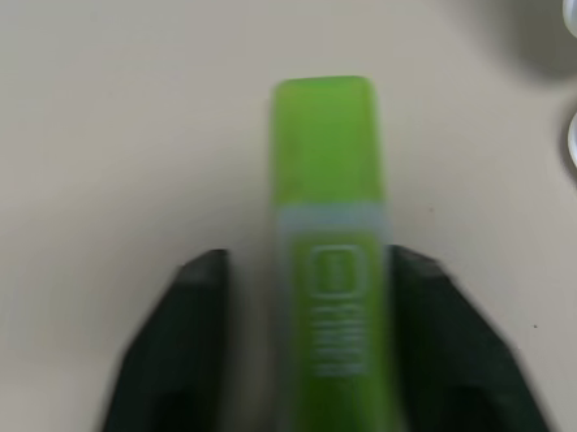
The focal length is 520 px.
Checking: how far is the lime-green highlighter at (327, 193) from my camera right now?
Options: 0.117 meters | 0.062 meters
0.117 meters

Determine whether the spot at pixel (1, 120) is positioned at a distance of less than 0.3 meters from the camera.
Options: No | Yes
Yes

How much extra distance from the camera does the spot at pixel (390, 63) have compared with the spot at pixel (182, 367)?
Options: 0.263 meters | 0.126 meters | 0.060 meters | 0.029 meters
0.060 meters

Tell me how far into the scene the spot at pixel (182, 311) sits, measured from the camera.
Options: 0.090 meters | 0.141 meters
0.090 meters

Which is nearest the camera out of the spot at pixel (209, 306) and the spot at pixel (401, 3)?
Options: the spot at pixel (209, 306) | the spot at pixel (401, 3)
the spot at pixel (209, 306)

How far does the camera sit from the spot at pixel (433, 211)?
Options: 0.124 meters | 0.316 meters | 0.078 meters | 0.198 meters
0.124 meters

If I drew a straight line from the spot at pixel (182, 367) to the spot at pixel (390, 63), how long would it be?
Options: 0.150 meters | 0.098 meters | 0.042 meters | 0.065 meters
0.098 meters

